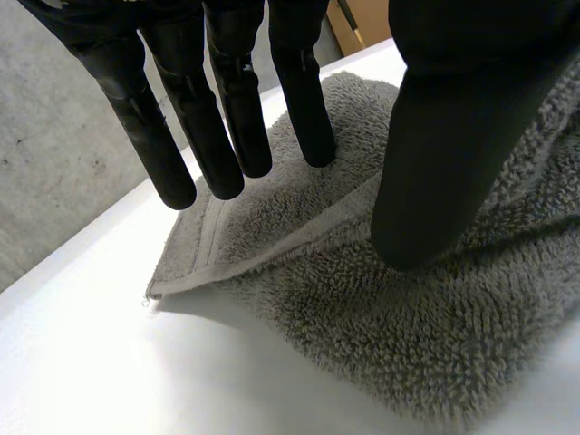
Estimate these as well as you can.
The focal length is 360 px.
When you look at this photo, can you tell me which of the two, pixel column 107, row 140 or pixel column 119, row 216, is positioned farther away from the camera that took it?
pixel column 107, row 140
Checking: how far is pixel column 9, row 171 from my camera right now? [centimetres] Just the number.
55.7
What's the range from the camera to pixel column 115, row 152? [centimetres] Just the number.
68.5
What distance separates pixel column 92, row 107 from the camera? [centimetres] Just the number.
66.0
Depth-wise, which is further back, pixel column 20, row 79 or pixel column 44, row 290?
pixel column 20, row 79
